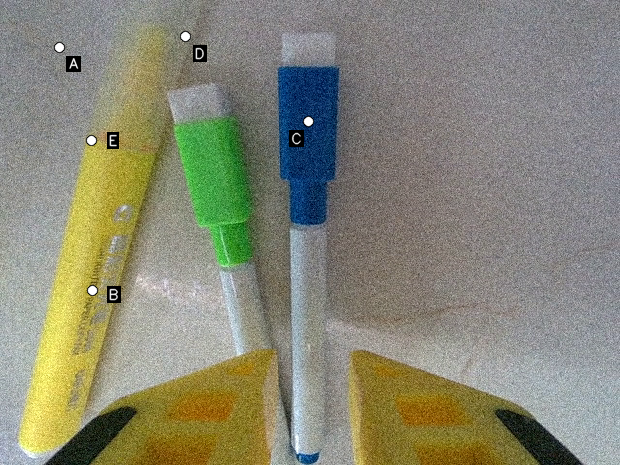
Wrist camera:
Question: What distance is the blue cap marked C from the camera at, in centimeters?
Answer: 8.1

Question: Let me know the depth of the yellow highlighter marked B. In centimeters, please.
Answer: 9.6

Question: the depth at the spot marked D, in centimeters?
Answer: 8.6

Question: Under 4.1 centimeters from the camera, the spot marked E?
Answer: No

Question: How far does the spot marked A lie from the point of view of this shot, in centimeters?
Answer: 9.0

